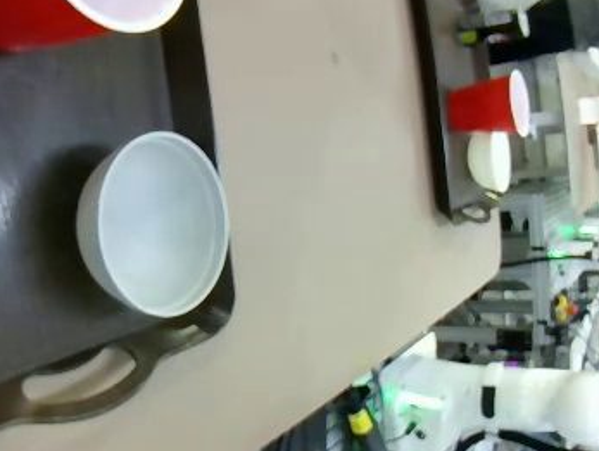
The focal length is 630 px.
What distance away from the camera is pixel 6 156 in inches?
13.59

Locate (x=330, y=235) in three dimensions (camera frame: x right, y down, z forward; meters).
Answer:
(0.034, 0.011, 0.683)

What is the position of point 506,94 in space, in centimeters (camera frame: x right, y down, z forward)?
(31.7, -20.1, 91.0)

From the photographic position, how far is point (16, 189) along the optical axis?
0.35m

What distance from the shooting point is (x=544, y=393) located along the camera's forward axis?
100.3 cm

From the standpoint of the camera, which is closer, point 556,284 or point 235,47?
point 235,47

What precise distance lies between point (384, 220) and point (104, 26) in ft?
1.86

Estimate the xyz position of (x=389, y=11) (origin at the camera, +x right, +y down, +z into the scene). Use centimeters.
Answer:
(13.0, -30.1, 84.6)

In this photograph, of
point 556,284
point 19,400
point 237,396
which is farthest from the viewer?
point 556,284

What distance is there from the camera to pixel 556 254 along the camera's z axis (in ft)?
10.14

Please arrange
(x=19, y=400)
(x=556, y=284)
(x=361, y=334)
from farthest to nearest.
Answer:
(x=556, y=284) → (x=361, y=334) → (x=19, y=400)

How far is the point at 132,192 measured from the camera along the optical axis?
16.30 inches

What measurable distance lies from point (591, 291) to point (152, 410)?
315.8 centimetres

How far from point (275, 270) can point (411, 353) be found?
0.72 metres

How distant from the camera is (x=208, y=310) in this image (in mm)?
470

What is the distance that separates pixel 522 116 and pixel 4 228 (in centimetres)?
82.0

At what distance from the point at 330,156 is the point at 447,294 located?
1.413 ft

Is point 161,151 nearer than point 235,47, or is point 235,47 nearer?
point 161,151

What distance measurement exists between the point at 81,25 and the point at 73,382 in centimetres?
23.4

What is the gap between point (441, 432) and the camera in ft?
3.78

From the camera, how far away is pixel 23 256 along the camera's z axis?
35.6 cm

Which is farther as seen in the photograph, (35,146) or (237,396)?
(237,396)

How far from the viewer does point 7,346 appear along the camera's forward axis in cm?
34.3
